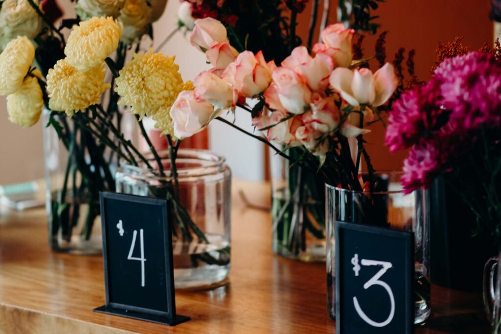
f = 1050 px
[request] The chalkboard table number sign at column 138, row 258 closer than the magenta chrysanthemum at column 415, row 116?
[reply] No.
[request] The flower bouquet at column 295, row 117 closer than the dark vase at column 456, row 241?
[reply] Yes.
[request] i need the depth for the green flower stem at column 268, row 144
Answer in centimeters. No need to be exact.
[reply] It's about 130 cm away.
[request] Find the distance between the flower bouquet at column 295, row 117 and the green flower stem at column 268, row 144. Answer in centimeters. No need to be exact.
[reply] Just about 9 cm.
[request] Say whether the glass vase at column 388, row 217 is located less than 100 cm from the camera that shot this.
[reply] No.
